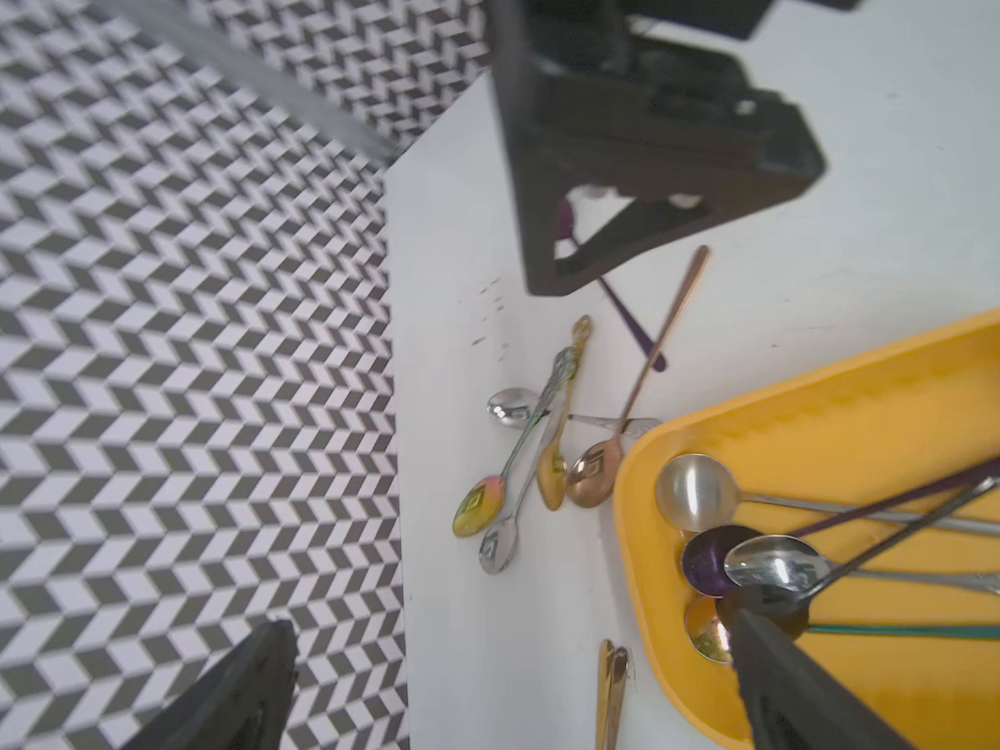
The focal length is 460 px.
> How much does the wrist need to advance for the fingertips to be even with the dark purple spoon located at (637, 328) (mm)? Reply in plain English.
Something like 276 mm.
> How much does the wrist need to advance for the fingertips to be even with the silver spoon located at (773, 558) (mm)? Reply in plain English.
Something like 127 mm.
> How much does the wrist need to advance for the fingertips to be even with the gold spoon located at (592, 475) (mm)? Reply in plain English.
Something like 231 mm.
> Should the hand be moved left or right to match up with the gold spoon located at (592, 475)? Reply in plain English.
Looks like right.
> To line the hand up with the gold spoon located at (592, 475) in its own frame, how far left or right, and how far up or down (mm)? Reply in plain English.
Aligning the claw with the gold spoon located at (592, 475) in the tool frame takes 88 mm to the right and 153 mm down.
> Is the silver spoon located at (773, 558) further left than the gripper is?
Nope
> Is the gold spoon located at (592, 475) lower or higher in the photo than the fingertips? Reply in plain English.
In the photo, the gold spoon located at (592, 475) appears higher than the fingertips.
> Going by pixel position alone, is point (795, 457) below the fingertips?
Nope.
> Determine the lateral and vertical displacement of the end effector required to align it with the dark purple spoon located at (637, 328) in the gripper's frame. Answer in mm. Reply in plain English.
The sideways and vertical offset from the gripper's axis to the dark purple spoon located at (637, 328) is 123 mm to the right and 52 mm down.
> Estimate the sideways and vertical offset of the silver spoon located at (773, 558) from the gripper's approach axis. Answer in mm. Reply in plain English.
To center the silver spoon located at (773, 558) on the tool axis, the gripper moves 167 mm to the right and 123 mm down.
